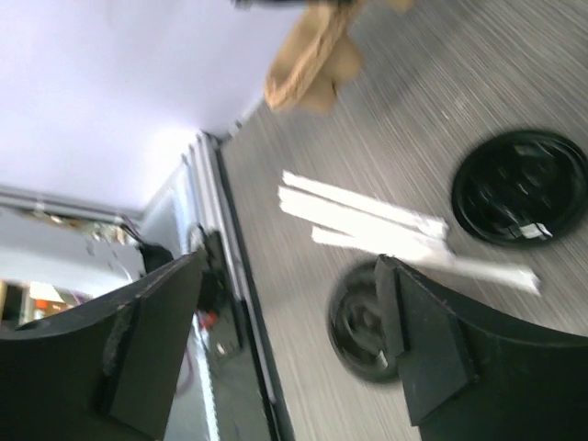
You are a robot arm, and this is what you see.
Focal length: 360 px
depth from camera for pixel 223,74
Roughly is fine.
60 cm
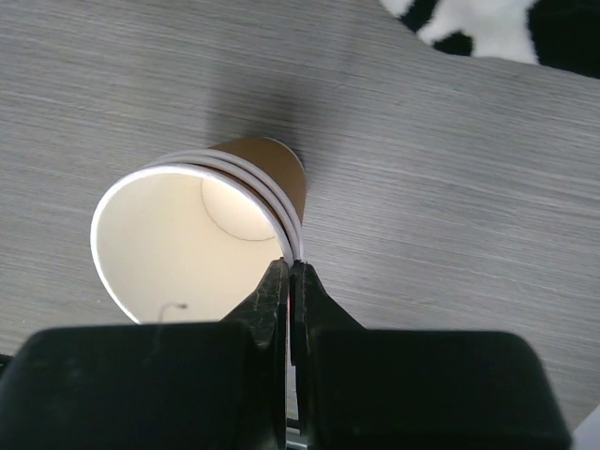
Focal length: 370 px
depth from camera for pixel 176,23
Roughly is fine.
22 cm
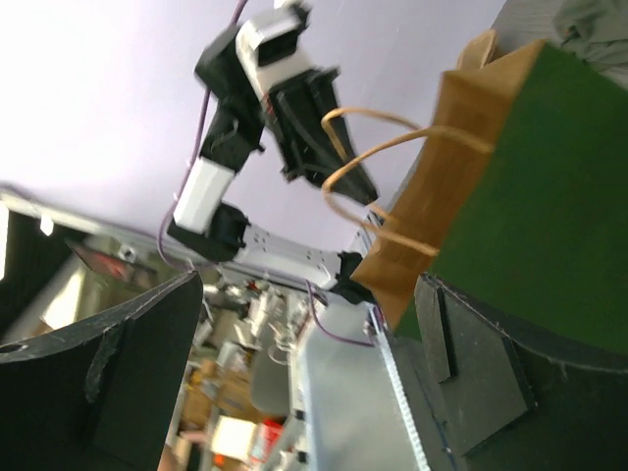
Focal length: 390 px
depth from camera for pixel 40,206
Roughly is fine.
91 cm
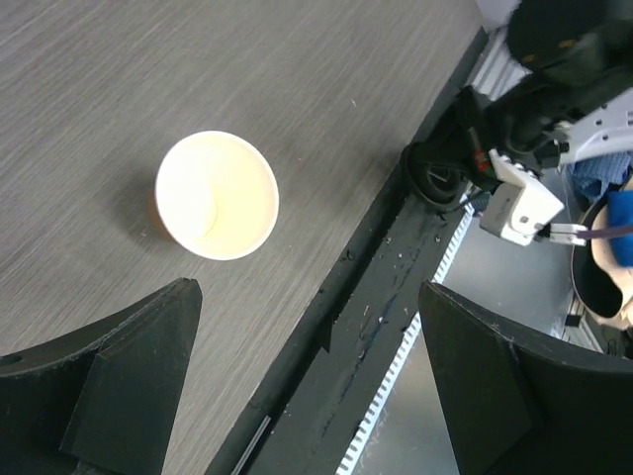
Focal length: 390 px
depth from camera for pixel 322,25
Roughly is fine.
44 cm
